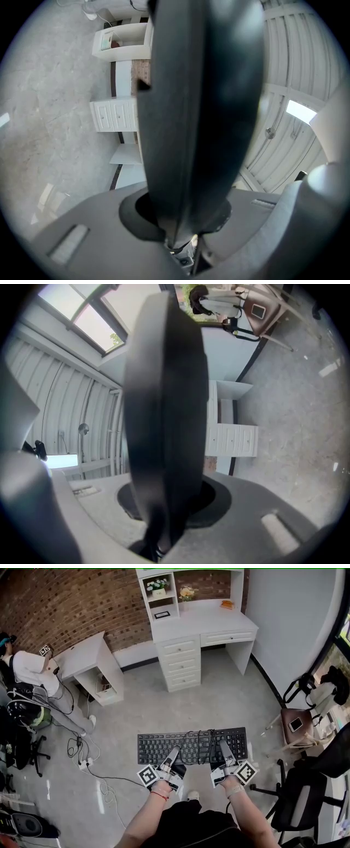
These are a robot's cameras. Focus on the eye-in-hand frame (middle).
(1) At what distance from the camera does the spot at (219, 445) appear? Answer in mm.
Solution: 912mm, roughly.
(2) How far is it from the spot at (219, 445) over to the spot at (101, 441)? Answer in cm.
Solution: I get 247.2cm.
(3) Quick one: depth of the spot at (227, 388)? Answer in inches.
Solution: I'd say 44.0in.
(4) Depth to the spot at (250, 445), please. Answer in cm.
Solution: It's 82.0cm away.
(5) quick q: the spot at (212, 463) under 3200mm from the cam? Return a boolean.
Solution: true
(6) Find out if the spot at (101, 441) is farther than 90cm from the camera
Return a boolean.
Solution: true
